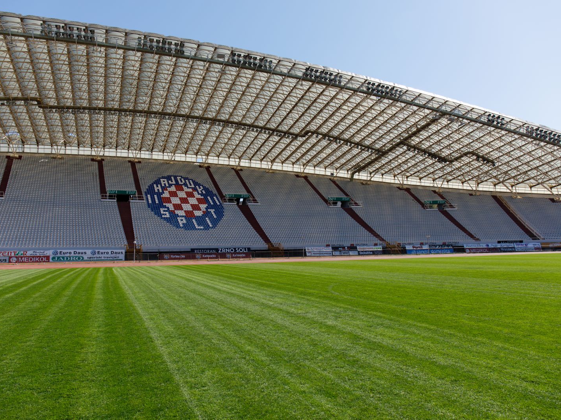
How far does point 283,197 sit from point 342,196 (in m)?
10.6

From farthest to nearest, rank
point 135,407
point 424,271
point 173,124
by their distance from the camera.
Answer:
1. point 173,124
2. point 424,271
3. point 135,407

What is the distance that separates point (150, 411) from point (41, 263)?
36110mm

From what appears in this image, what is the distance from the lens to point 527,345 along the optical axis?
517 cm

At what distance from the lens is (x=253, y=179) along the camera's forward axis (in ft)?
184

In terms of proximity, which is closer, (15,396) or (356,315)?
(15,396)

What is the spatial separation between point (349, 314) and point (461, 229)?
2123 inches

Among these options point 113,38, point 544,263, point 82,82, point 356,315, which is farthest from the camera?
point 82,82

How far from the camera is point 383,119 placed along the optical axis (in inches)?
1692

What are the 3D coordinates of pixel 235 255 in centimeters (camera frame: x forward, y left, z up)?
(4076, 536, -546)

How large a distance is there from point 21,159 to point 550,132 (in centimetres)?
6842

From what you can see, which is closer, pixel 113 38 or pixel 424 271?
pixel 424 271

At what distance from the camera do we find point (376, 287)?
1179cm

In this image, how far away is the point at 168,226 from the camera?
139ft

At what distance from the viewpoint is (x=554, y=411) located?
3.23m

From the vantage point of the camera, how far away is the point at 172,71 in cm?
3249

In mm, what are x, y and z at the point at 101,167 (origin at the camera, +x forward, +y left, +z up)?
(48944, 26158, 6176)

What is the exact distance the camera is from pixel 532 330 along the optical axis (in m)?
5.92

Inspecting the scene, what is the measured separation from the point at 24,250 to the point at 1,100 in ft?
52.7

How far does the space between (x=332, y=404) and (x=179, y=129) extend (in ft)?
151

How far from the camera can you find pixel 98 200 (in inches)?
1708

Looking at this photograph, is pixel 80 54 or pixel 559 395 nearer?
pixel 559 395

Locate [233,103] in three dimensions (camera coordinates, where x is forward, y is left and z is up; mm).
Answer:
(39715, 5547, 12435)
